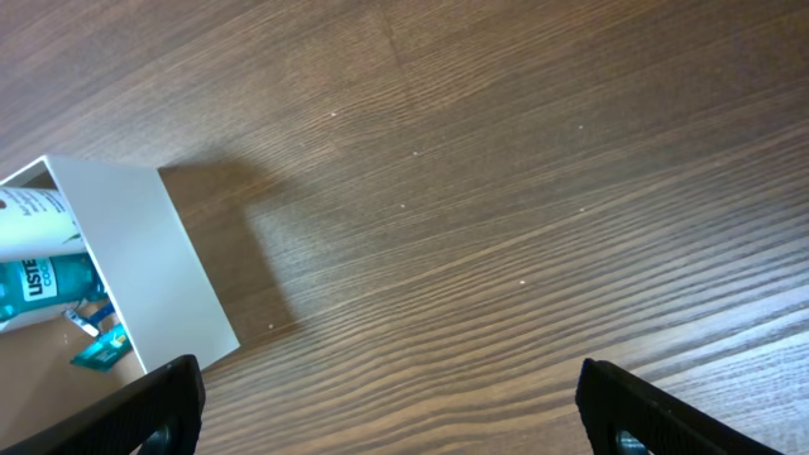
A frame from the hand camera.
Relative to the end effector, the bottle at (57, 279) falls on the left.
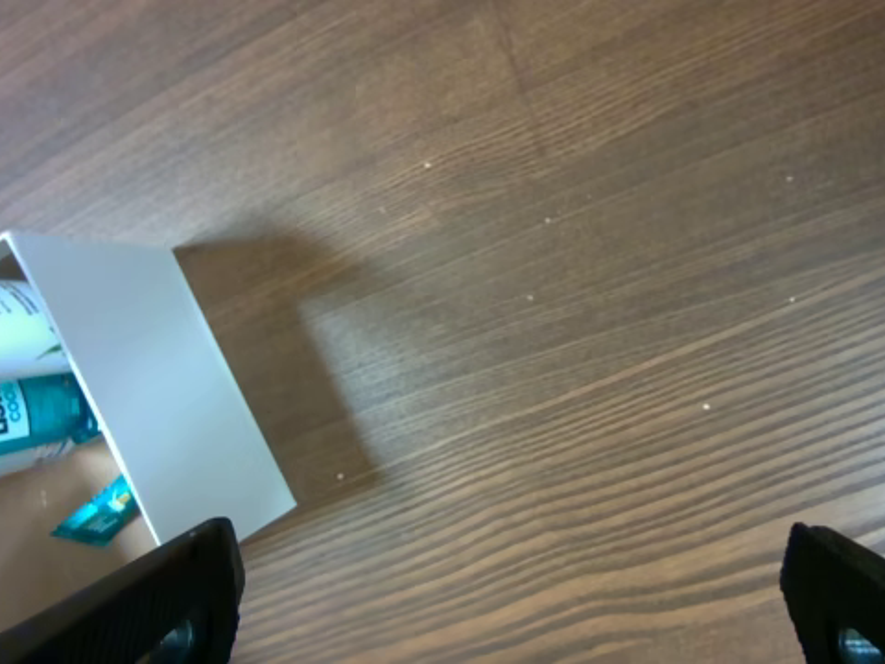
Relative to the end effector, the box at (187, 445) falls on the left.
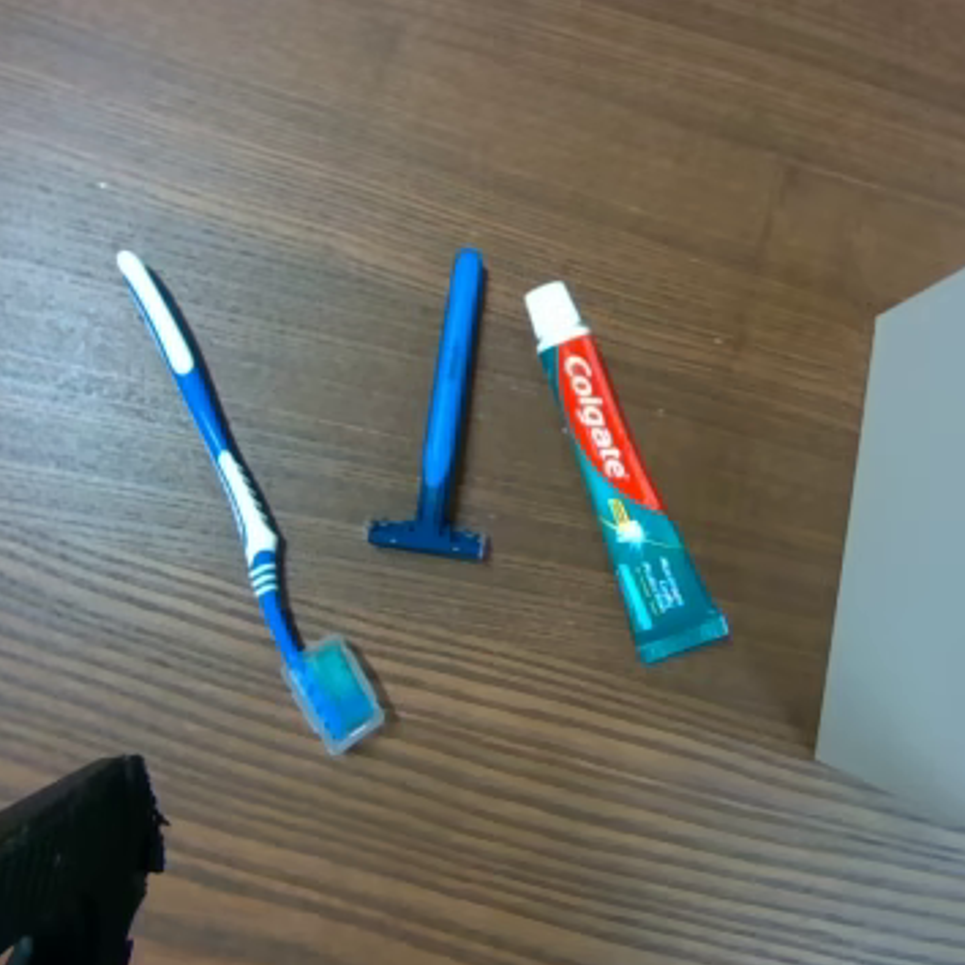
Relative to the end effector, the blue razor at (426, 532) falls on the left.
